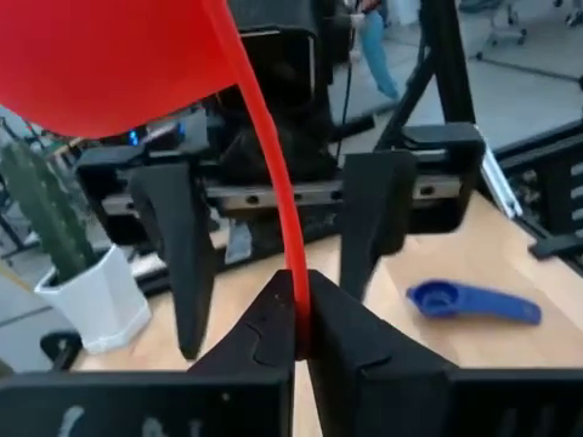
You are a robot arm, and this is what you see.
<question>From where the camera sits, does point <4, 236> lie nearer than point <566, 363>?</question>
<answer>no</answer>
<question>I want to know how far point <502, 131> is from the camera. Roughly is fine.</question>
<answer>Approximately 2.6 m.</answer>
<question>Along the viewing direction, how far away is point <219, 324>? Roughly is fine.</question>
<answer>Roughly 0.6 m.</answer>
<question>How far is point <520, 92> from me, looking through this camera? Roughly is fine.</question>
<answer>Approximately 3.0 m.</answer>
